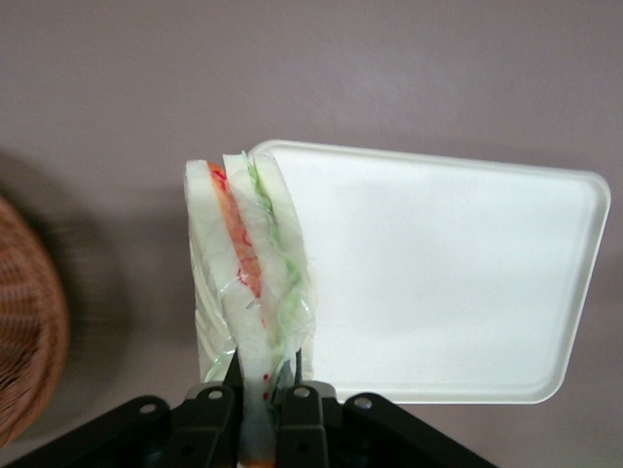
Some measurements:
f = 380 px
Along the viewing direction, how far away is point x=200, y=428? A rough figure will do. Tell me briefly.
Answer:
Approximately 10 centimetres.
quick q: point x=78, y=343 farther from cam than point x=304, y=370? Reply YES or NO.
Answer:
YES
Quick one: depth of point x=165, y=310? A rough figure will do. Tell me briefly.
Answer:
About 38 centimetres.
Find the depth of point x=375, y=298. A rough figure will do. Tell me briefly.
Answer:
Point x=375, y=298 sits about 40 centimetres away.
